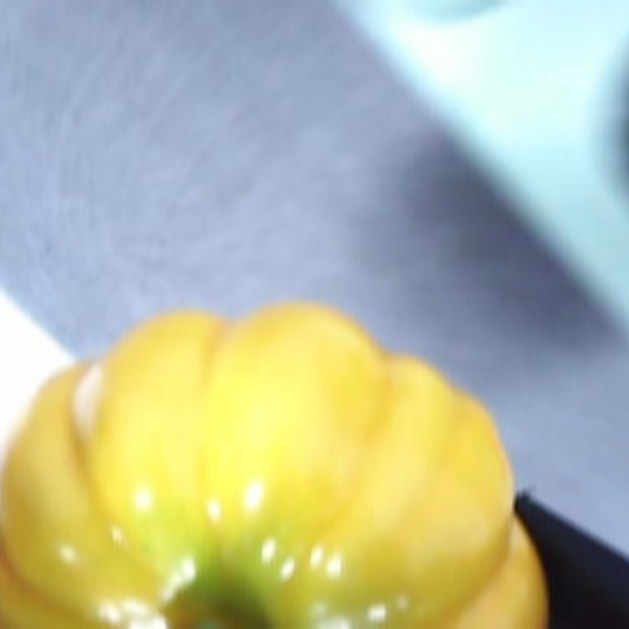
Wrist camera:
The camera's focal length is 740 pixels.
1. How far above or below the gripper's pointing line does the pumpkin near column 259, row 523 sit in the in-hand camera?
2.1 centimeters up.
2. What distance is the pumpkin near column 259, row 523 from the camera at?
8.8 centimeters.
